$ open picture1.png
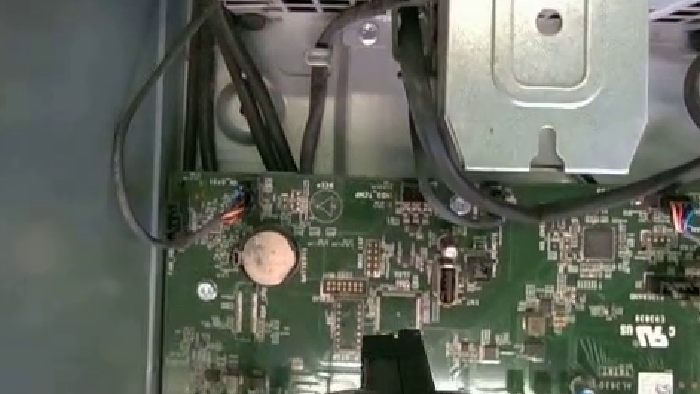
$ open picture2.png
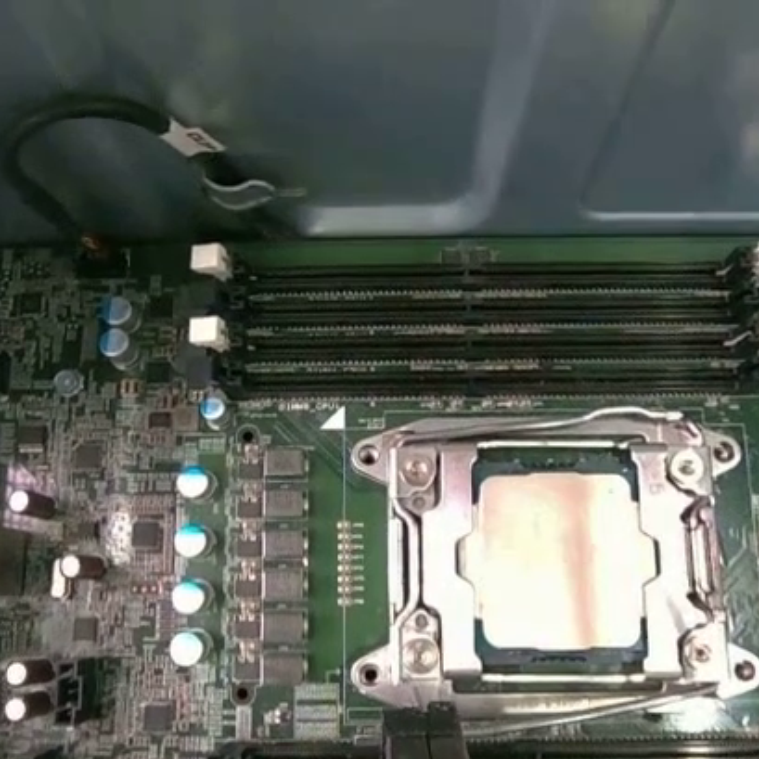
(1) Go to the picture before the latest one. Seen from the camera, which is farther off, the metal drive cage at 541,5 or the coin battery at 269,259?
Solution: coin battery
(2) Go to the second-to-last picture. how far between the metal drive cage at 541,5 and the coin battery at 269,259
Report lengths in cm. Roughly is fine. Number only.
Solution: 13
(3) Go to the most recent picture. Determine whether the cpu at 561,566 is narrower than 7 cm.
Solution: yes
